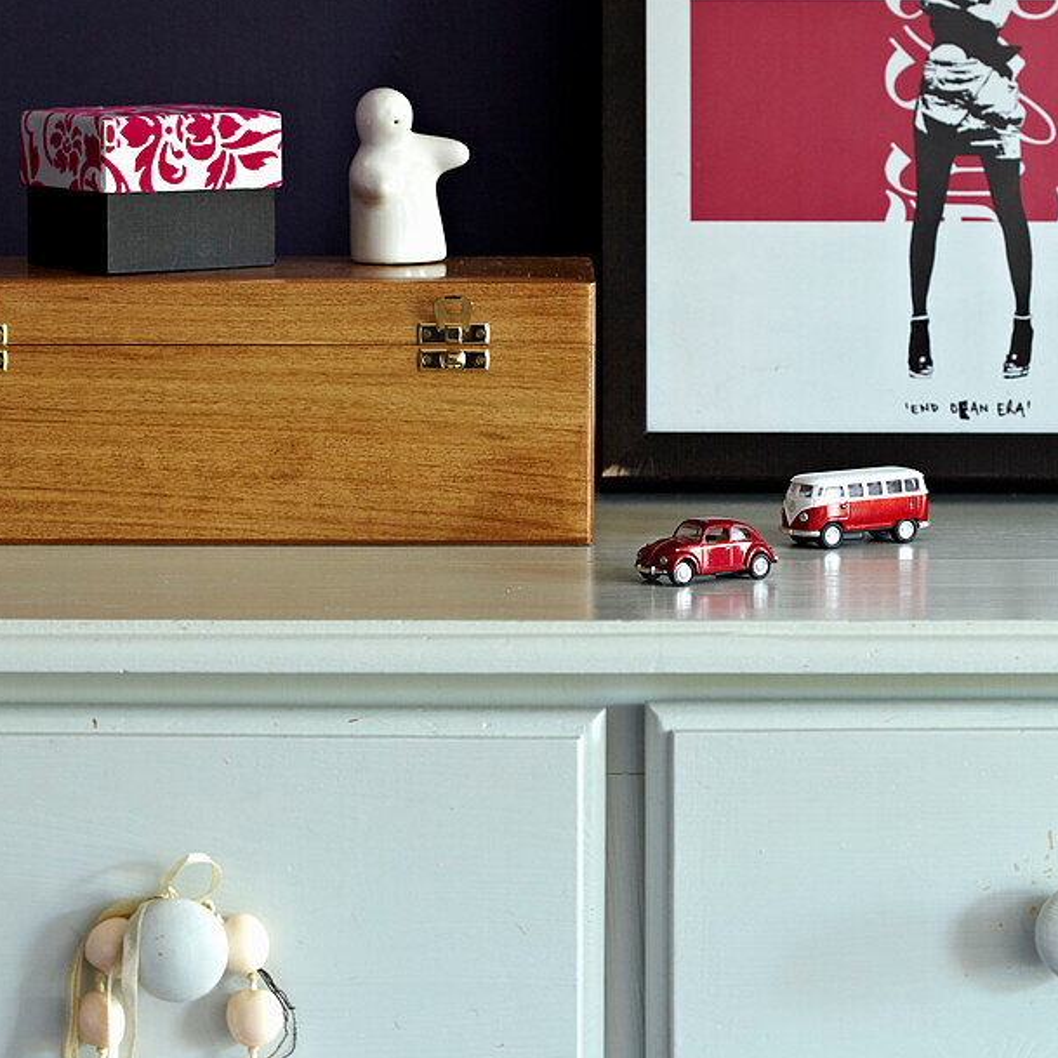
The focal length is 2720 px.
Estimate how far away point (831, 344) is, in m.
1.363
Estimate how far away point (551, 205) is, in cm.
141.7
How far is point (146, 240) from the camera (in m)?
1.222
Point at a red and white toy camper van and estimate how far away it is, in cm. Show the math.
Pixel: (855, 504)
Opposite edges: (782, 511), (926, 497)
Span in pixels = √((926 − 782)² + (511 − 497)²) = 145 px
True span ≈ 6.4 cm
Distance from the camera = focal length × true span / span in pixels = 2720 × 6.4 / 145 = 120.1 cm
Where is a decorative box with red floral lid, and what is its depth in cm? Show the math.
Pixel: (152, 186)
Opposite edges: (25, 186), (280, 185)
Span in pixels = √((280 − 25)² + (186 − 185)²) = 255 px
True span ≈ 11.5 cm
Distance from the camera = focal length × true span / span in pixels = 2720 × 11.5 / 255 = 122.7 cm
